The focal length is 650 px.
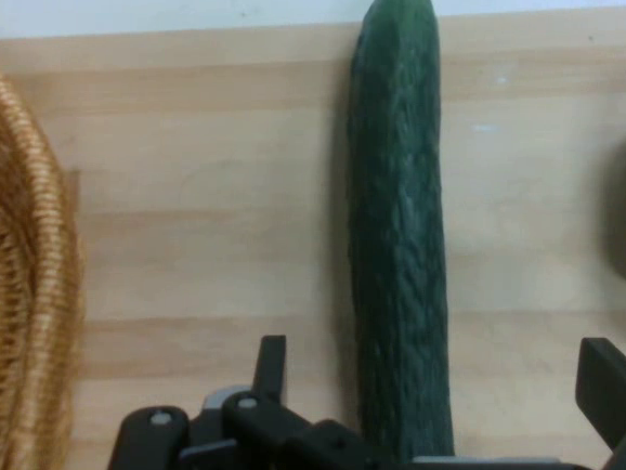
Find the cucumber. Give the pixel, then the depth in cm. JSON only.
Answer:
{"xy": [400, 227], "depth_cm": 23.2}

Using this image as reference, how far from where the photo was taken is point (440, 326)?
0.229 m

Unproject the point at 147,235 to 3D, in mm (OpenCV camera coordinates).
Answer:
(-70, 0, 280)

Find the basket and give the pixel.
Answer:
(23, 303)

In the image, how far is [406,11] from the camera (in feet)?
0.847

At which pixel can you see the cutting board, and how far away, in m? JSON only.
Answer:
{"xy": [212, 250], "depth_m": 0.277}

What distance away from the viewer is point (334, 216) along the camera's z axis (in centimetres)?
27.6

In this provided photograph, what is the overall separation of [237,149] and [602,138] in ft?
0.508

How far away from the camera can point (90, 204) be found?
0.286 meters

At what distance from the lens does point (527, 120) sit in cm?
28.0

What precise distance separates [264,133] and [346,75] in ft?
0.147

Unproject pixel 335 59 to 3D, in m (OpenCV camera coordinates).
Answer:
(0.010, -0.079, 0.294)

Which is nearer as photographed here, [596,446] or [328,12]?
[596,446]

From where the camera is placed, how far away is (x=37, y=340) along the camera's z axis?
198 mm

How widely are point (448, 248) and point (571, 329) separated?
5.7 centimetres

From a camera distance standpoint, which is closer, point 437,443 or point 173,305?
point 437,443

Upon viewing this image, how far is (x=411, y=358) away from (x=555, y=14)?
17.2cm

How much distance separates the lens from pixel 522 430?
252 millimetres

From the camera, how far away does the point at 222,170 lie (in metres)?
0.285
